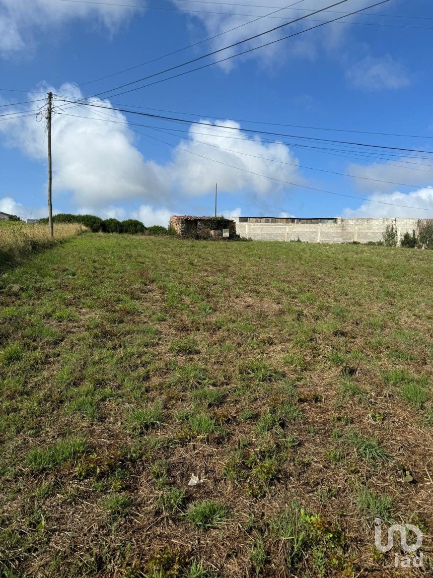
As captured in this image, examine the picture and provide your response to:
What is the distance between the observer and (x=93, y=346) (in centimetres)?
490

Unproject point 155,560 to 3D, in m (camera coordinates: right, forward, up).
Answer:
(-0.36, 2.03, -1.63)

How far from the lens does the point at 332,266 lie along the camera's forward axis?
1269 cm

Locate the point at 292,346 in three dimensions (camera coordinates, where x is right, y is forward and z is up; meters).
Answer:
(1.14, 5.07, -0.87)

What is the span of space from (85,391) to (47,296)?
378 centimetres

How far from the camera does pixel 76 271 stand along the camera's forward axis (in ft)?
29.8

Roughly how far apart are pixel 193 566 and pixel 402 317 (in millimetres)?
6212

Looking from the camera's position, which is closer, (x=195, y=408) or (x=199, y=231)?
(x=195, y=408)

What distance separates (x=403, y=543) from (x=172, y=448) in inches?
71.1

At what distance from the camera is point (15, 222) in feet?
63.0

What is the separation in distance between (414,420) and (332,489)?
136cm

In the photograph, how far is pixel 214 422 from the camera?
330 centimetres

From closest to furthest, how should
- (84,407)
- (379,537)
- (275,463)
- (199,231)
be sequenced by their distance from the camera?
1. (379,537)
2. (275,463)
3. (84,407)
4. (199,231)

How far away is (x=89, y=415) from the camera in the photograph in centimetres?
338

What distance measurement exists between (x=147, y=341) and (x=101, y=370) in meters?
1.01

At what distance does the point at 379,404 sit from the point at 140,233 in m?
34.9

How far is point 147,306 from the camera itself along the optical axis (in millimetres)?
6762

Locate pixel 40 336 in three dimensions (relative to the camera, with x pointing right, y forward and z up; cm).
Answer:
(-264, 506, -72)

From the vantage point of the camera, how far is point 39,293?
693 cm

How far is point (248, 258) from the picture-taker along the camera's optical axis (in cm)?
1412

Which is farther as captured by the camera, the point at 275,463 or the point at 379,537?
the point at 275,463

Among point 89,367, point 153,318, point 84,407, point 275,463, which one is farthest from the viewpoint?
point 153,318

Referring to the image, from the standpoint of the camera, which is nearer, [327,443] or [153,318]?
[327,443]
